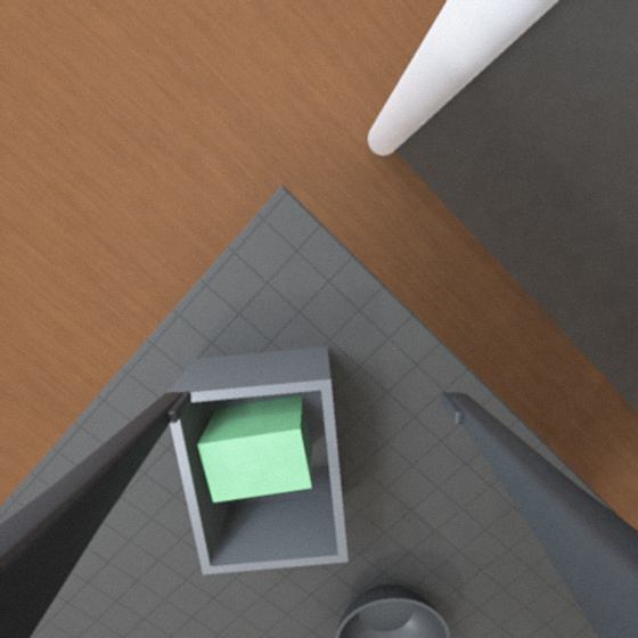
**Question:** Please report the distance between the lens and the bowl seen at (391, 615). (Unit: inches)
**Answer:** Roughly 13.3 in.

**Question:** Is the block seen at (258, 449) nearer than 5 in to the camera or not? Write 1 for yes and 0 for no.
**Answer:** 0

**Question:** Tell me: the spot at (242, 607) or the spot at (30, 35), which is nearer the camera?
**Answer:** The spot at (242, 607).

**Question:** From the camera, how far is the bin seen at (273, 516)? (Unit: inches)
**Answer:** Roughly 11.4 in.

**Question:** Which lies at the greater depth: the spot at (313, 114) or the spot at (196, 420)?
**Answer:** The spot at (313, 114).

